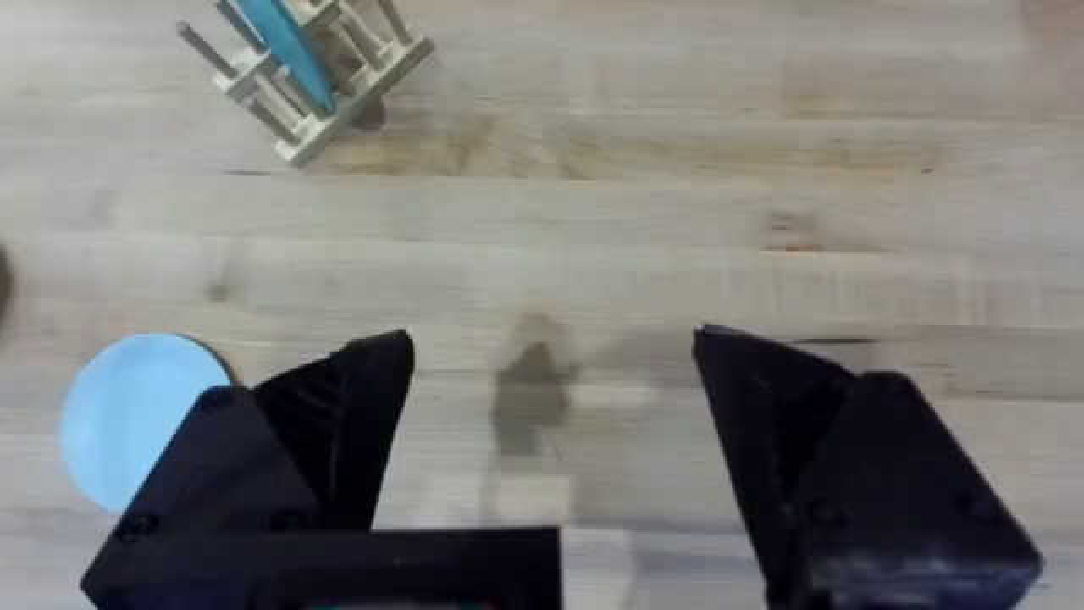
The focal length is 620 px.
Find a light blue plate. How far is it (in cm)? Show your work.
Position in the image: (141, 383)
Edge pixels: (73, 475), (186, 340)
Apparent span = √((186 - 73)² + (475 - 340)²) = 176 px
Actual span ≈ 11.0 cm
Depth = focal length × actual span / apparent span = 620 × 11.0 / 176 = 38.8 cm
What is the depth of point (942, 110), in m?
0.415
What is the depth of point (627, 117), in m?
0.423
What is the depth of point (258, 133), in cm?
43.2
